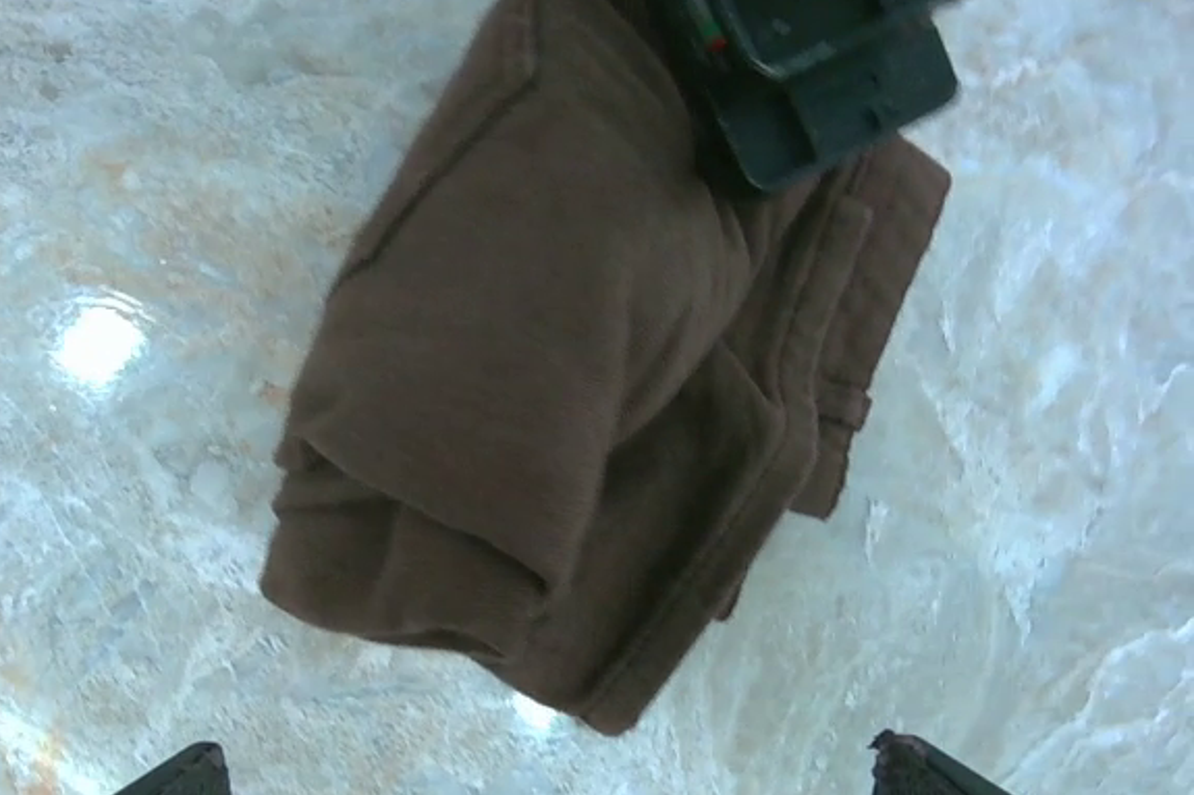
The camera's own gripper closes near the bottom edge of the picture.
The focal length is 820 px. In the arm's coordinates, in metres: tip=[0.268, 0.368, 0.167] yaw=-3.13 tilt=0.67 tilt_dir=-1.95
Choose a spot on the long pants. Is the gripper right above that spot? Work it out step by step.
Long pants: pixel (572, 401)
Where the gripper would land: (396, 683)
Offset right in the picture: about 0.026 m
Offset up in the picture: about 0.065 m
Picture right, in the arm's axes = (cos(yaw), sin(yaw)) = (cos(-3.13), sin(-3.13)) = (-1.000, -0.012)
Picture up, in the arm's axes = (-sin(yaw), cos(yaw)) = (0.012, -1.000)
Move = offset right * picture right + offset up * picture up = 0.026 * (-1.000, -0.012) + 0.065 * (0.012, -1.000) = (-0.025, -0.065) m
New position = tip + move = (0.268, 0.368) + (-0.025, -0.065) = (0.243, 0.303) m
Distance to move = sqrt((-0.025)^2 + (-0.065)^2) = 0.070 m
Lined up (within 0.02 m)? 0.070 >= 0.02, so no
